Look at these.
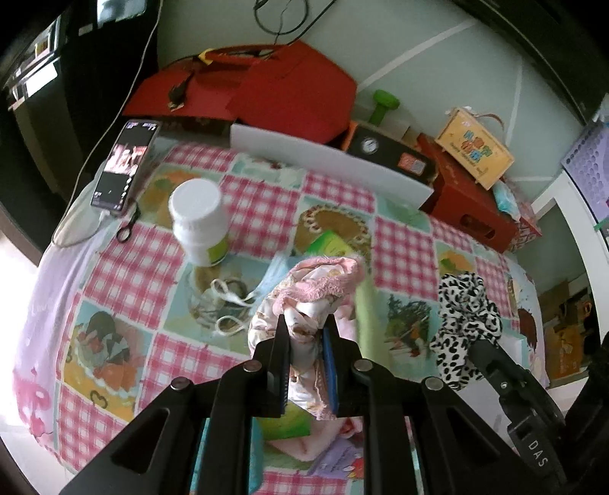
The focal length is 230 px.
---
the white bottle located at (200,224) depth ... 18.4 cm
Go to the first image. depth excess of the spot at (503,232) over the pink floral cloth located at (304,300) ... 36.1 cm
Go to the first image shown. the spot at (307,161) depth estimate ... 39.1 cm
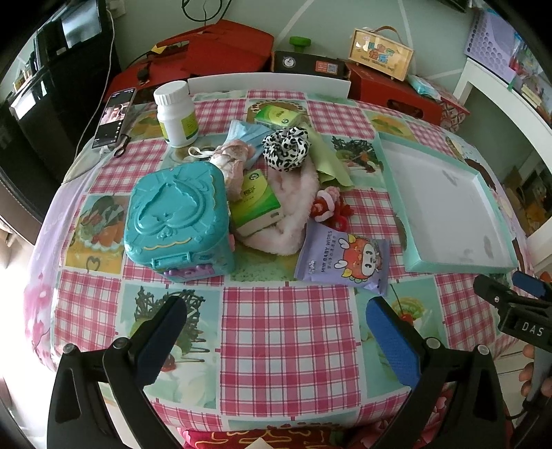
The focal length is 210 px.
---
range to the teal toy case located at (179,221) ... 12.5 cm
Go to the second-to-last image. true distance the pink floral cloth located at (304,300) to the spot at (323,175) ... 31.2 cm
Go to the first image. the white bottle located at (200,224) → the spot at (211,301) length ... 9.9 cm
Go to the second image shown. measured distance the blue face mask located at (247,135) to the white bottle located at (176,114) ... 10.7 cm
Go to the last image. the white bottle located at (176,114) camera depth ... 23.2 cm
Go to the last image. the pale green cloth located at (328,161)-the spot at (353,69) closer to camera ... the pale green cloth located at (328,161)
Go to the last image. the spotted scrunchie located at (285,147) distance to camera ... 20.4 cm
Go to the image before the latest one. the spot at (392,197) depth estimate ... 41.9 cm
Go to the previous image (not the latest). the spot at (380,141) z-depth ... 34.7 cm
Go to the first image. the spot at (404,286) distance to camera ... 31.0 cm
